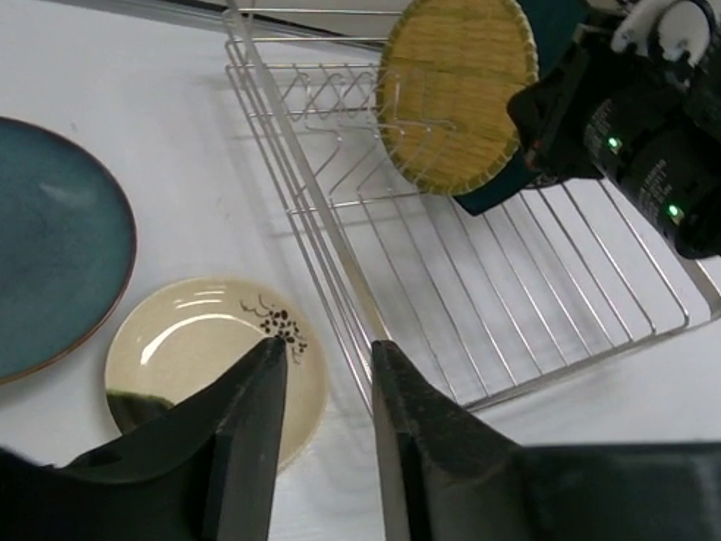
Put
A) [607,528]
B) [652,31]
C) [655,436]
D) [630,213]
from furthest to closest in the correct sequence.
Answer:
[630,213], [655,436], [652,31], [607,528]

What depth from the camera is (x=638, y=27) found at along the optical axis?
31.4cm

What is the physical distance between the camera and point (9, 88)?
0.464 m

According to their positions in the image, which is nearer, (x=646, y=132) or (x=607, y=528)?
(x=607, y=528)

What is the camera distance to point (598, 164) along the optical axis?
33.2 cm

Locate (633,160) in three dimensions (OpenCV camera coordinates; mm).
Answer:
(143, -57, 303)

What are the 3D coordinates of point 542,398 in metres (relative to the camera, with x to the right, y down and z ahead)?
(0.157, 0.110, 0.493)

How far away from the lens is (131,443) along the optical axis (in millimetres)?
79

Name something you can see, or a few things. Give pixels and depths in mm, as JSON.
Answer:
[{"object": "dark sprig", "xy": [285, 324], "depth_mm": 435}]

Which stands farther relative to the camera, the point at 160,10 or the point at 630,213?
the point at 630,213

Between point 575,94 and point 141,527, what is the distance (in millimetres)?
348

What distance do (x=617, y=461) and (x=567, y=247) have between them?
60.2 centimetres

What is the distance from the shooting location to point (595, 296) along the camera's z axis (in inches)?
22.68

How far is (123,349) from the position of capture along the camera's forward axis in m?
0.379

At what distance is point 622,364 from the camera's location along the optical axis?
0.545 m

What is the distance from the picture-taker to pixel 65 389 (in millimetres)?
361

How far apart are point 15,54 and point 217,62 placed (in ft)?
0.574

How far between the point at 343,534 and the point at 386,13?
529mm
